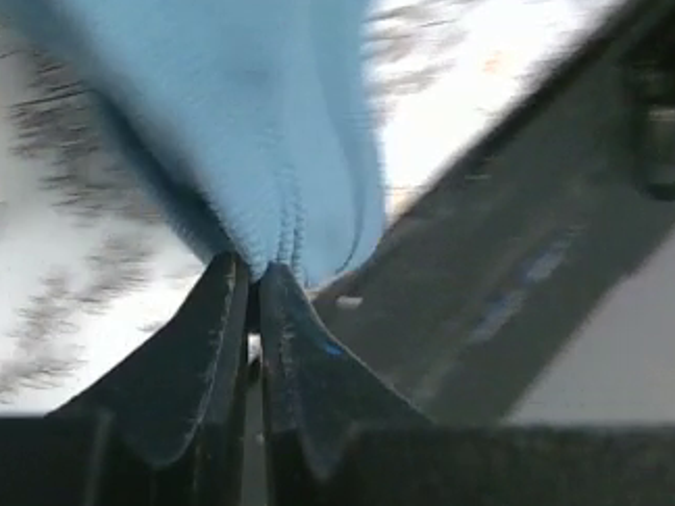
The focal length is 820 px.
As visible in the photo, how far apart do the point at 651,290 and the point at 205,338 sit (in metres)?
0.384

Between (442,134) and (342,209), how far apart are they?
114 mm

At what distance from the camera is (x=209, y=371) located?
0.092 m

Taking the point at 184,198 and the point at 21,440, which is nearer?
the point at 21,440

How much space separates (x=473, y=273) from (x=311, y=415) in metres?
0.248

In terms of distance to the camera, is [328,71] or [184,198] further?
[328,71]

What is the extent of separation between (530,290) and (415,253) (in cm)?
8.1

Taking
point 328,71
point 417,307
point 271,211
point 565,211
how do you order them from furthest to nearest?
point 565,211, point 417,307, point 328,71, point 271,211

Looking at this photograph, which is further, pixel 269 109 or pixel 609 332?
pixel 609 332

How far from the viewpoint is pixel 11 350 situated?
0.189 metres

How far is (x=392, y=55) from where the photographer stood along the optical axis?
25.1 cm

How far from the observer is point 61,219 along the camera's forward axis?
18.8 centimetres

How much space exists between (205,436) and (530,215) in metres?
0.282

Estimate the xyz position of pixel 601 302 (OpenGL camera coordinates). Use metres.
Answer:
(0.124, -0.023, -0.403)

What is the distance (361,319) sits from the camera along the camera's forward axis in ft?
0.926

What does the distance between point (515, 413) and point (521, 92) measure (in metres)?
0.146

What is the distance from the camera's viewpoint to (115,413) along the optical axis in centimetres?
7.8

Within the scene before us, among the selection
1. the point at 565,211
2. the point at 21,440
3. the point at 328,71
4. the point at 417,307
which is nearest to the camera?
the point at 21,440

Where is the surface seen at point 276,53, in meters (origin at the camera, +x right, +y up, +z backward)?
(-0.013, 0.042, -0.170)

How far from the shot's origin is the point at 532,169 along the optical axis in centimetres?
32.9

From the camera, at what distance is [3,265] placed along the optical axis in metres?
0.181

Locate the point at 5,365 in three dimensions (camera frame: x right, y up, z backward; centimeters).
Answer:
(-7.8, -2.7, -18.9)

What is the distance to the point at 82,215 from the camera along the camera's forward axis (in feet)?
0.628
